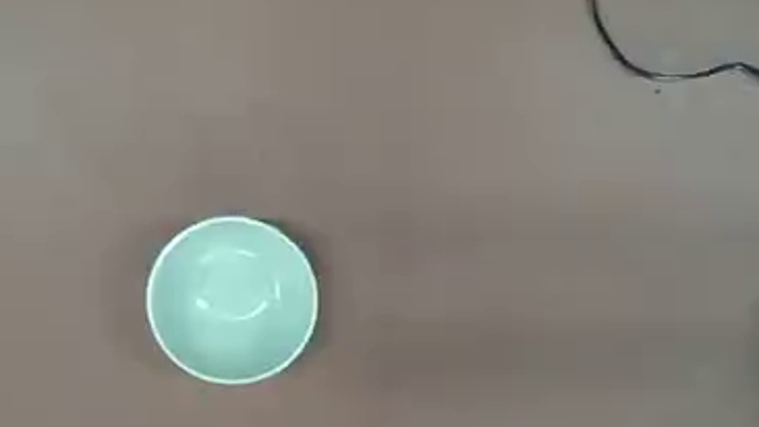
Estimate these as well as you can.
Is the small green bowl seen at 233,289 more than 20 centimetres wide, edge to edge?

No.

